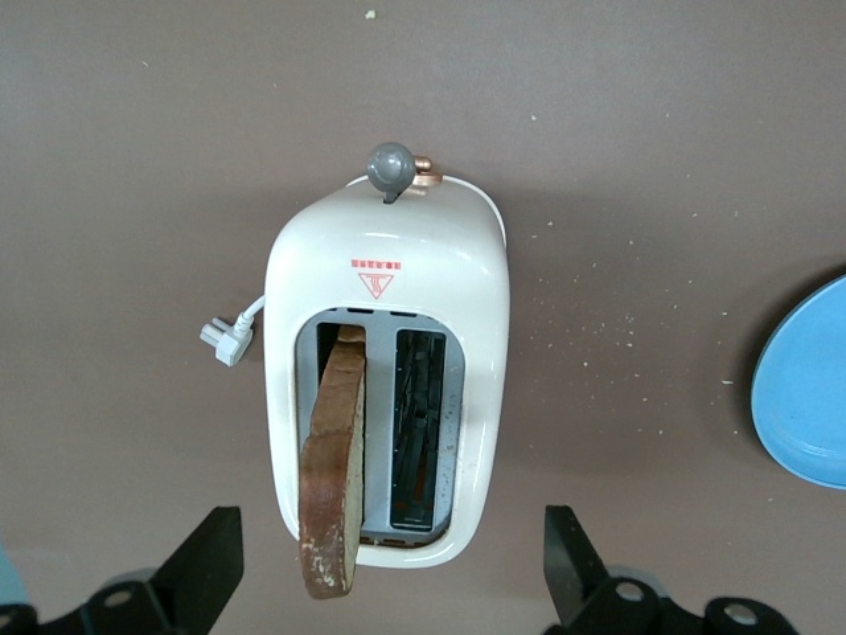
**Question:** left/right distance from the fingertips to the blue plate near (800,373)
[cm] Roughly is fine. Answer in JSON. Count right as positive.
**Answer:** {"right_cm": 31}

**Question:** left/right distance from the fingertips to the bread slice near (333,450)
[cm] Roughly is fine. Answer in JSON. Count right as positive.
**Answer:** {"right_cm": -3}

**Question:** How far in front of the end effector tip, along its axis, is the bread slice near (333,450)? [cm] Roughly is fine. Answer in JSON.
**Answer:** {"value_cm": 6}

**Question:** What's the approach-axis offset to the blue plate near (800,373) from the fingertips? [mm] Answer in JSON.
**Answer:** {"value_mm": 242}

